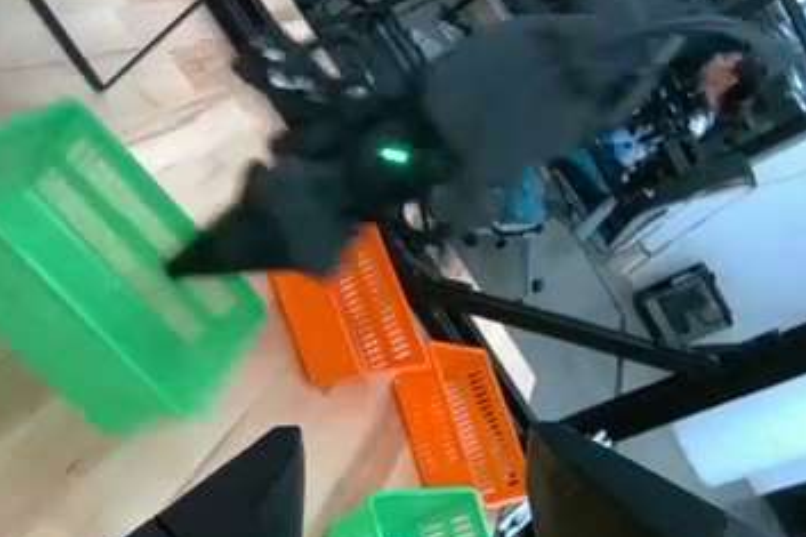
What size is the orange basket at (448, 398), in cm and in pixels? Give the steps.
Physical span ≈ 15.2 cm
Edge pixels: (431, 344), (485, 504)
Span in pixels = √((485 − 431)² + (504 − 344)²) = 169 px
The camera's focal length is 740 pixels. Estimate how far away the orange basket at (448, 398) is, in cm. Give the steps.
Depth = focal length × physical span / span in pixels = 740 × 15.2 / 169 = 66.6 cm
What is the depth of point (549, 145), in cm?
31.6
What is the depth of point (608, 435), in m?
0.78
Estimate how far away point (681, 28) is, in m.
0.37
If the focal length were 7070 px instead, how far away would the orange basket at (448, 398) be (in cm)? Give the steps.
Depth = focal length × physical span / span in pixels = 7070 × 15.2 / 169 = 635.9 cm
